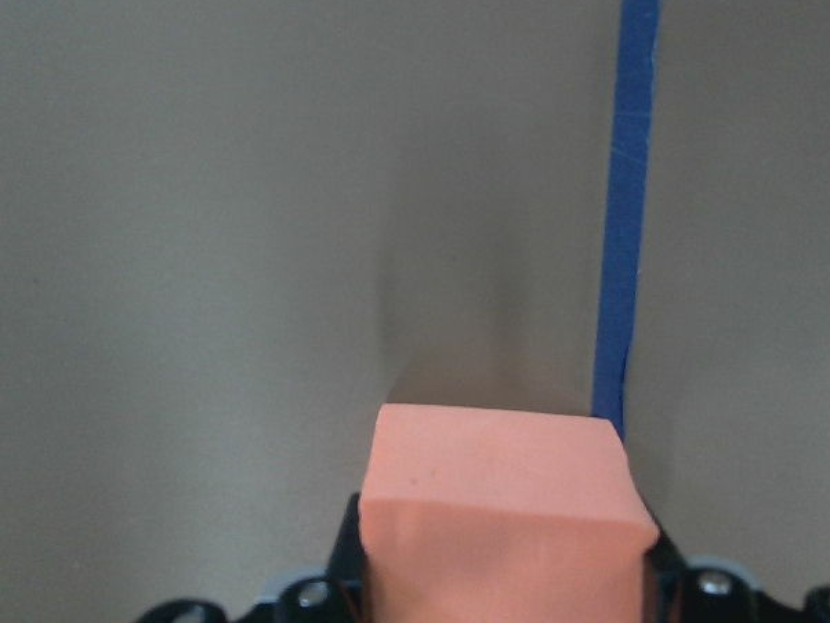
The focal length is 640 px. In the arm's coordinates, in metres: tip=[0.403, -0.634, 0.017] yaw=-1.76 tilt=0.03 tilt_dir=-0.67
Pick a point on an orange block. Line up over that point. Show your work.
Orange block: at (502, 515)
Where the gripper would land: (492, 525)
Gap right in the picture ≈ 0.000 m
Gap up in the picture ≈ 0.017 m
Picture right, in the arm's axes = (cos(yaw), sin(yaw)) = (cos(-1.76), sin(-1.76)) = (-0.188, -0.982)
Picture up, in the arm's axes = (-sin(yaw), cos(yaw)) = (0.982, -0.188)
Move = gap right × picture right + gap up × picture up = 0.000 × (-0.188, -0.982) + 0.017 × (0.982, -0.188) = (0.017, -0.003) m
Target = tip + move = (0.403, -0.634) + (0.017, -0.003) = (0.420, -0.637) m
Length of the move = √(0.017² + (-0.003)²) = 0.017 m
Already lined up (within 0.02 m)? 0.017 < 0.02, so yes
